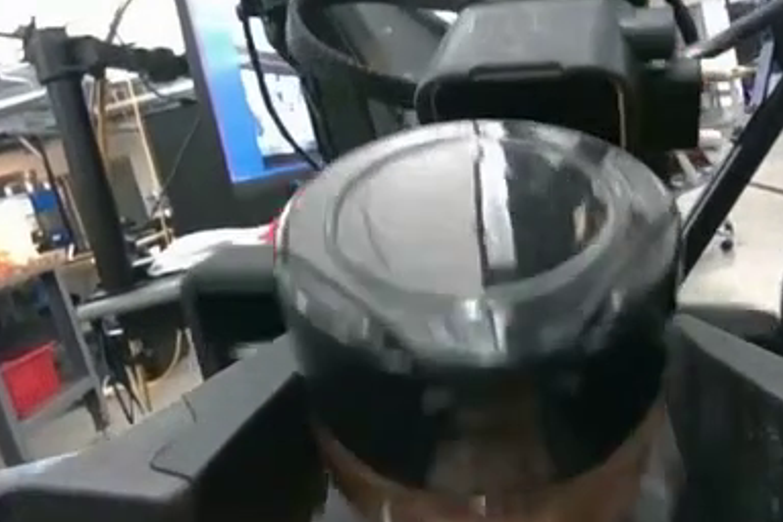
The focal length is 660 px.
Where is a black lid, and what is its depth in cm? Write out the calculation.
Location: (480, 259)
Edges: (286, 310), (672, 292)
Size in pixels = √((672 - 286)² + (310 - 292)²) = 386 px
True size ≈ 4.5 cm
Depth = focal length × true size / size in pixels = 660 × 4.5 / 386 = 7.7 cm
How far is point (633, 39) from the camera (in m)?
0.150
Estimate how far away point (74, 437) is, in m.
3.078
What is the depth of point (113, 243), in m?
0.967
